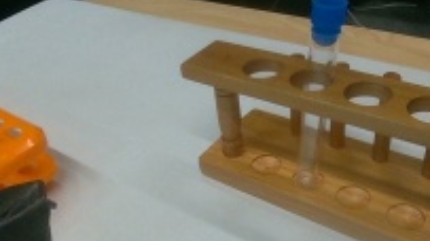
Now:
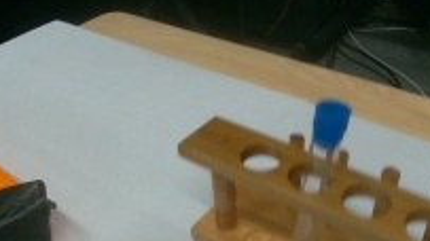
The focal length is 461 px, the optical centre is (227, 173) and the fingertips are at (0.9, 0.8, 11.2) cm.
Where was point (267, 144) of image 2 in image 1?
[269, 58]
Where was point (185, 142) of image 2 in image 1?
[187, 62]
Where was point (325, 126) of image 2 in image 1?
[322, 13]
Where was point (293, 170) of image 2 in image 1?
[295, 75]
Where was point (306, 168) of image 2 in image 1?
[307, 73]
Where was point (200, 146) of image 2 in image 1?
[202, 64]
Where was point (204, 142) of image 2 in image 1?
[206, 60]
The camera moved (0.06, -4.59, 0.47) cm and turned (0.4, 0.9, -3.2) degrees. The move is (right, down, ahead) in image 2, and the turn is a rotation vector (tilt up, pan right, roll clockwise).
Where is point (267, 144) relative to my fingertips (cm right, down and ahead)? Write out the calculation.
Match in image 1: (269, 58)
Lens distortion: small
Corrected for the turn = (269, 58) rotated by (-0.4, -0.9, 3.2) degrees = (268, 64)
Parallax in y = 64 − 144 = -80 px
Pixels from centre = 64 − 173 = -109 px
Depth = (focal length × move down − pixels from centre × move ahead) / parallax = (461 × (-4.59) − (-109) × 0.47) / (-80) = (-2115.99 − (-51.23)) / (-80) = -2064.76 / (-80) = 25.8 cm
Right of the camera = (x − centre x) × depth / focal length = (267 − 227) × 25.8 / 461 = 2.2 cm
Down from the camera = (y − centre y) × depth / focal length = (144 − 173) × 25.8 / 461 = -1.6 cm
Offset = (right, down, depth) − fingertips = (2.2, -1.6, 25.8) − (0.9, 0.8, 11.2) = (1.3, -2.4, 14.6) cm
Is that point where the fingertips would close? no
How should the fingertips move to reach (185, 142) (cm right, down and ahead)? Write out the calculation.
Match in image 1: (187, 62)
Lens distortion: small
Corrected for the turn = (187, 62) rotated by (-0.4, -0.9, 3.2) degrees = (186, 63)
Parallax in y = 63 − 142 = -79 px
Pixels from centre = 63 − 173 = -110 px
Depth = (focal length × move down − pixels from centre × move ahead) / parallax = (461 × (-4.59) − (-110) × 0.47) / (-79) = (-2115.99 − (-51.7)) / (-79) = -2064.29 / (-79) = 26.1 cm
Right of the camera = (x − centre x) × depth / focal length = (185 − 227) × 26.1 / 461 = -2.4 cm
Down from the camera = (y − centre y) × depth / focal length = (142 − 173) × 26.1 / 461 = -1.8 cm
Offset = (right, down, depth) − fingertips = (-2.4, -1.8, 26.1) − (0.9, 0.8, 11.2) = (-3.3, -2.6, 14.9) cm
Is that point where the fingertips would close? no
